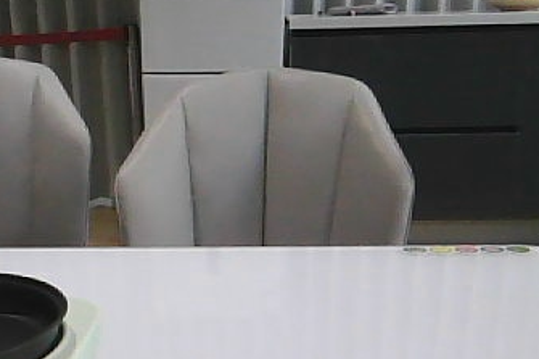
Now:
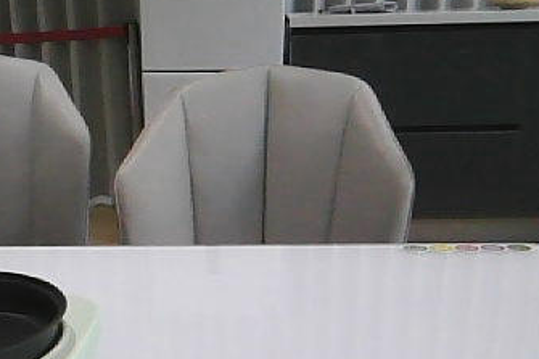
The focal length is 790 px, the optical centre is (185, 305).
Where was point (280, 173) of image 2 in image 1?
[280, 174]
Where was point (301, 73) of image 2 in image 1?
[301, 75]
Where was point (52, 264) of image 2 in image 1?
[52, 266]
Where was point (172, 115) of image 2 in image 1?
[173, 117]
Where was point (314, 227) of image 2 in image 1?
[314, 229]
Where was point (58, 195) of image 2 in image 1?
[58, 197]
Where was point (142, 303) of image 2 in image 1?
[142, 305]
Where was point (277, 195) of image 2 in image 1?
[277, 197]
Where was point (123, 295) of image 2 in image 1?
[123, 297]
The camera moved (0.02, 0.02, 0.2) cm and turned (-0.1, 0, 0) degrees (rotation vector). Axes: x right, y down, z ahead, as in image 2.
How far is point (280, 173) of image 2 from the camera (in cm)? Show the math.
Same point in image 1: (280, 174)
Lens distortion: small
Corrected for the turn = (280, 174) rotated by (0.1, 0, 0) degrees = (280, 173)
Disparity in x = 280 - 280 = 0 px, too small to triangulate
Depth ≈ 134.1 cm
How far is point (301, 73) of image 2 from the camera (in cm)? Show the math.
Same point in image 1: (301, 75)
Lens distortion: small
Corrected for the turn = (301, 75) rotated by (0.1, 0, 0) degrees = (301, 74)
Disparity in y = 74 - 73 = 1 px, too small to triangulate
Depth ≈ 134.5 cm
